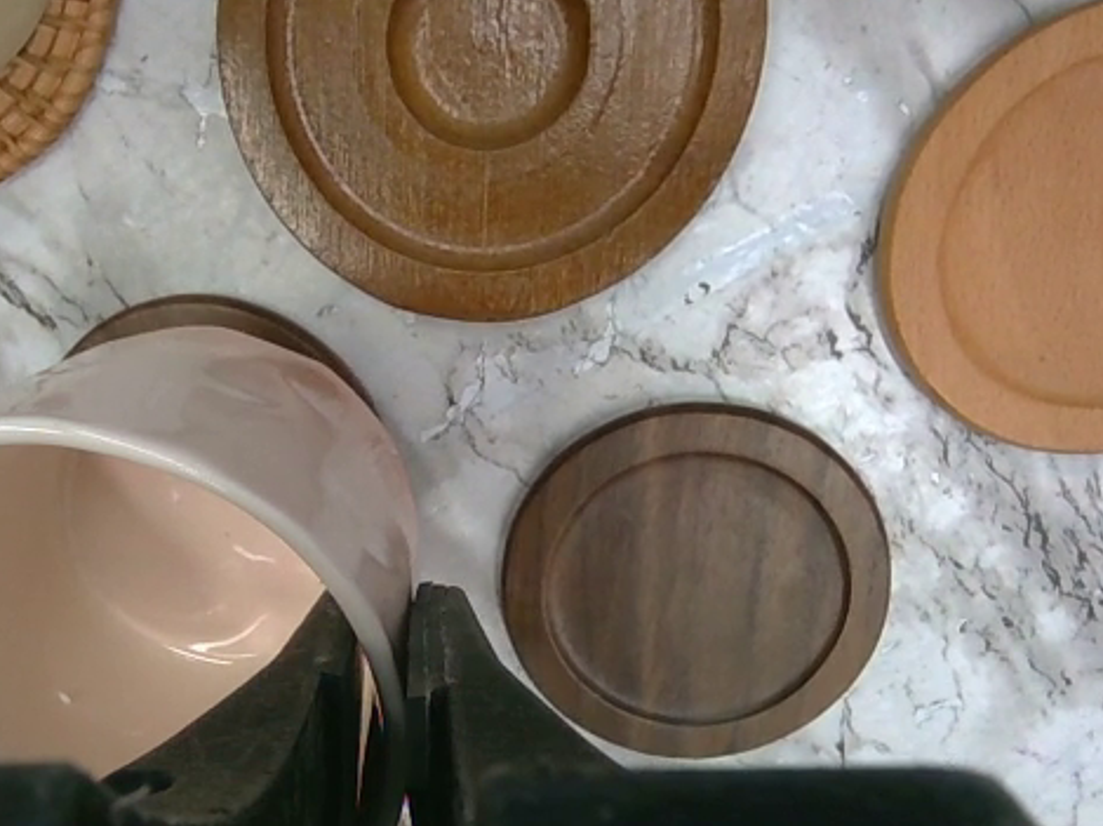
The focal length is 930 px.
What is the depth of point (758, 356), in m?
0.206
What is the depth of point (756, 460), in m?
0.207
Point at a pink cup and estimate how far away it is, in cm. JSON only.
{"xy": [81, 556], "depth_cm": 17.8}
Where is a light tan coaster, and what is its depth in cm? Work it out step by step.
Location: (1054, 227)
Edge pixels: (1027, 34), (1027, 445)
Size in pixels = 445 - 34 = 411 px
True size ~ 8.2 cm
Distance = focal length * true size / size in pixels = 930 * 8.2 / 411 = 18.6 cm
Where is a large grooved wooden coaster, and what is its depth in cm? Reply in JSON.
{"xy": [490, 95], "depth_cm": 19.0}
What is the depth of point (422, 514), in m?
0.226
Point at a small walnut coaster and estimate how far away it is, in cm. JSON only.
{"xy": [694, 580], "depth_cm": 21.7}
